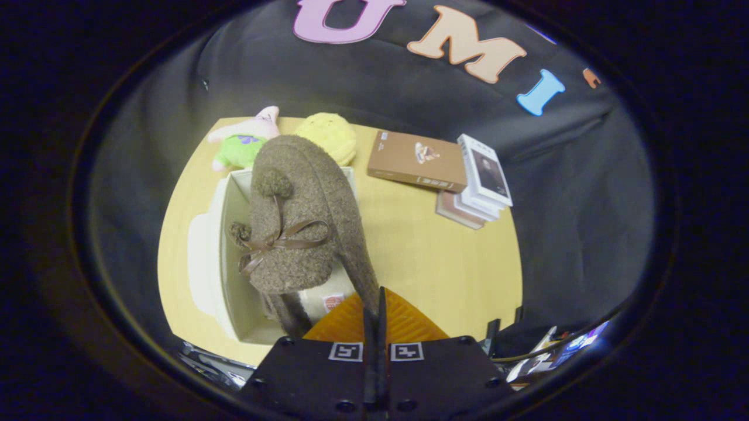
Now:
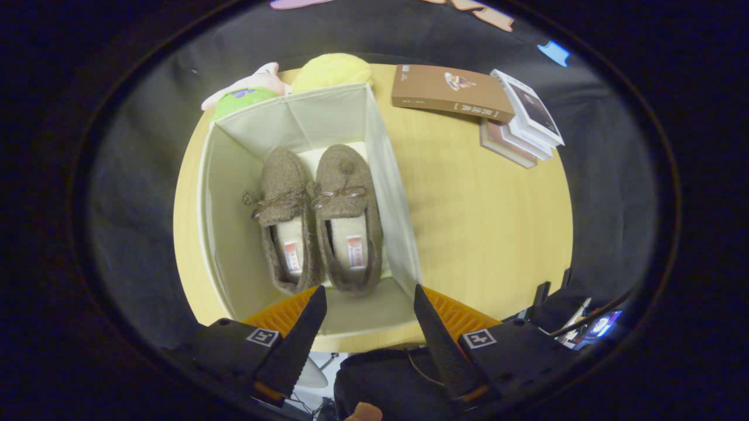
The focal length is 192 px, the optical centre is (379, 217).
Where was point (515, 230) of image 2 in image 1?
[460, 281]
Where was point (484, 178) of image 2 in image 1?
[434, 240]
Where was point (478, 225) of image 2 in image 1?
[427, 278]
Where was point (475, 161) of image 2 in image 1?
[428, 226]
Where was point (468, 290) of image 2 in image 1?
hidden
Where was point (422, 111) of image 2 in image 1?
[390, 182]
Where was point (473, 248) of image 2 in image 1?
[422, 296]
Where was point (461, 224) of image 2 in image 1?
[413, 278]
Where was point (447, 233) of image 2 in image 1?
[401, 284]
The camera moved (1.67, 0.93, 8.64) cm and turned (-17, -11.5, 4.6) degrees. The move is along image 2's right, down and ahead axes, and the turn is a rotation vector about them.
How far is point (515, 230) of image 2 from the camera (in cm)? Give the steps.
Same point in image 1: (460, 281)
Lens distortion: too large to triangulate
Depth by eye: about 34.5 cm
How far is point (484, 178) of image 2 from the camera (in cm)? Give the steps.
Same point in image 1: (434, 240)
Lens distortion: too large to triangulate
Depth by eye: about 35.5 cm
